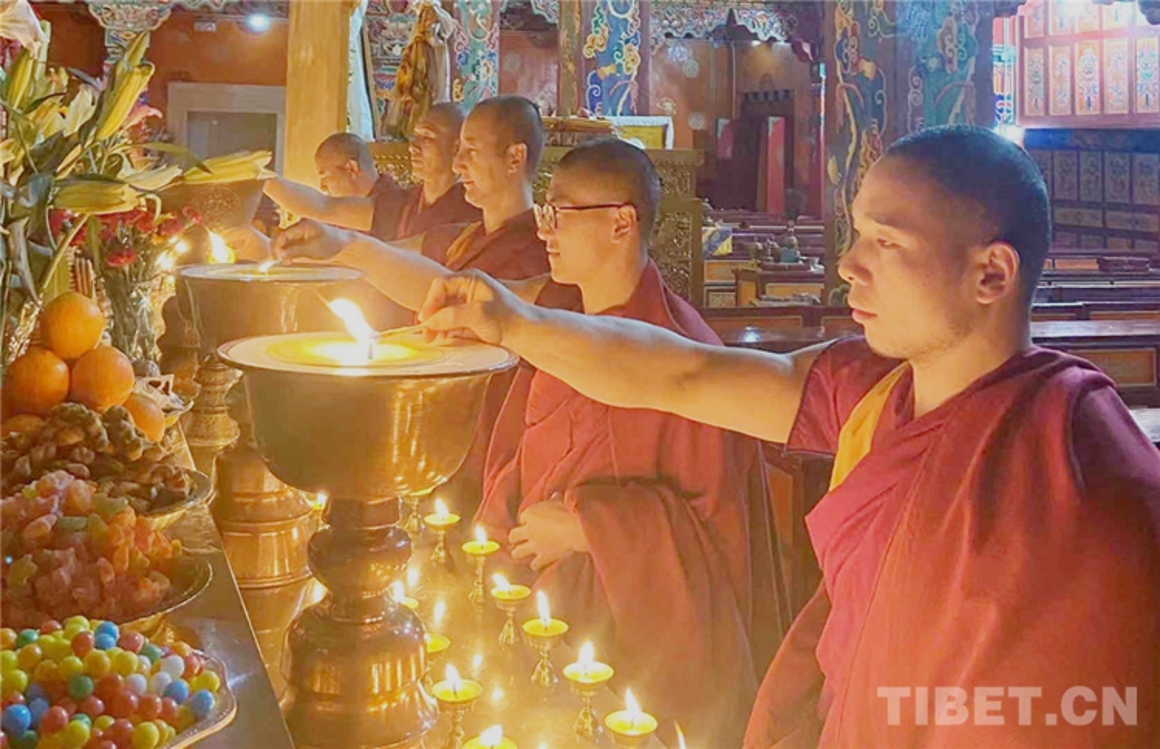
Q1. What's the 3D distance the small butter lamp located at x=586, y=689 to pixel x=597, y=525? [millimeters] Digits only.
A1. 787

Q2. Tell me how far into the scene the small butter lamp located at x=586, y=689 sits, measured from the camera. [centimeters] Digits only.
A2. 257.9

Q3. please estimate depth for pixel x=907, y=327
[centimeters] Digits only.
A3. 259.3

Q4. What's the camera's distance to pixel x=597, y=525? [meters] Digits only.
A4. 3.348

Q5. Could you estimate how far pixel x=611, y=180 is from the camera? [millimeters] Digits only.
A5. 3420

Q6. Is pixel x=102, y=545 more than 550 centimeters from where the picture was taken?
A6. nope

